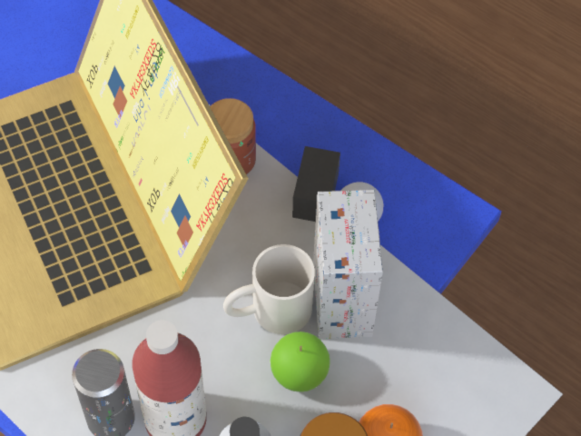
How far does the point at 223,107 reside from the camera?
155.7 cm

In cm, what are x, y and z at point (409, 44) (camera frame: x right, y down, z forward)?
(24.7, -35.9, 275.1)

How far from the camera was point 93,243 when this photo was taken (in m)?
1.56

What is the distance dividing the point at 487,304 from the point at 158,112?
1.11 metres

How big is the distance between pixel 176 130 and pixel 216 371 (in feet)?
0.90

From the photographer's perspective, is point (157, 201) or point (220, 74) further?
point (220, 74)

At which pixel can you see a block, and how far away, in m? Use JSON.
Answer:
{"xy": [314, 180], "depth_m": 1.563}

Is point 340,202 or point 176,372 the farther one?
point 340,202

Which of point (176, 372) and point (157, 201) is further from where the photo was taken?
point (157, 201)

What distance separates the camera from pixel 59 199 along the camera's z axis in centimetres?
158.7

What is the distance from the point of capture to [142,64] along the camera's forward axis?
1.52 meters

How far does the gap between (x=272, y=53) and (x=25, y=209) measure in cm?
123.2

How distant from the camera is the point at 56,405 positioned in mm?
1472

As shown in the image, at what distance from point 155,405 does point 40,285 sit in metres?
0.26

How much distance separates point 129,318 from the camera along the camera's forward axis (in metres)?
1.53

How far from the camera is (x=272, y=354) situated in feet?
4.79

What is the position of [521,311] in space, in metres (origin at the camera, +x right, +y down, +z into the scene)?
(0.426, 0.171, 2.453)

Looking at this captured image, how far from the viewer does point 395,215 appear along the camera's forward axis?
1601 millimetres

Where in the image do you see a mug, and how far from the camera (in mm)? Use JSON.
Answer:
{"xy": [280, 281], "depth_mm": 1545}
